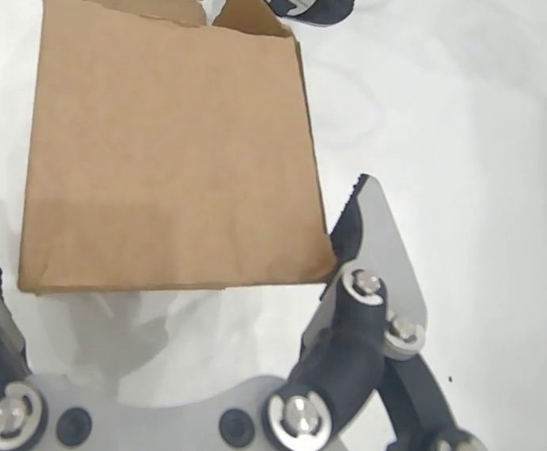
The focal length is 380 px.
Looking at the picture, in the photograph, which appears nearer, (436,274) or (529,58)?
(436,274)

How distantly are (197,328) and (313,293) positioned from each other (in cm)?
6.2

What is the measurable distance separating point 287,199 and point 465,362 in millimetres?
183

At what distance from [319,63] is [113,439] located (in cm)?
23.4

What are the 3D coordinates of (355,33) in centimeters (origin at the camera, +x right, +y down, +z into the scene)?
(5.7, -13.0, 26.5)

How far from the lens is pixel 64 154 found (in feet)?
0.26

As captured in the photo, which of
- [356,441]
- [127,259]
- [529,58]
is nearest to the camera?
[127,259]

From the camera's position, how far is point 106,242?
0.08m

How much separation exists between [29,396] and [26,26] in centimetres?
17.8

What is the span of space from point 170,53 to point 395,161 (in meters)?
0.19

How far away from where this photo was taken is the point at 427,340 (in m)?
0.23

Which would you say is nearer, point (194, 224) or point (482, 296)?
point (194, 224)

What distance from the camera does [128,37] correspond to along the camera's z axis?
3.58 inches

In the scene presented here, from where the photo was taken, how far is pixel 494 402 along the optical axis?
248 millimetres

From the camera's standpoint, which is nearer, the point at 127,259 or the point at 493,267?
the point at 127,259

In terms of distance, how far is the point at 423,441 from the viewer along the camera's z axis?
0.272 feet

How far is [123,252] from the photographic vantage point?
84 mm

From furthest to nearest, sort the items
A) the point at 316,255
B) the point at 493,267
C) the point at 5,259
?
1. the point at 493,267
2. the point at 5,259
3. the point at 316,255

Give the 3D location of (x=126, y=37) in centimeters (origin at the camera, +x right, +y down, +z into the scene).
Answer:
(-3.8, -5.0, 9.1)

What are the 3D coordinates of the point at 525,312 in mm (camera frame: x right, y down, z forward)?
(147, 50, 278)

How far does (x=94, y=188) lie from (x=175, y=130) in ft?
0.09

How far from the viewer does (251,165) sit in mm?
103

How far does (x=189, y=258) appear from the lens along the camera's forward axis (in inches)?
3.58
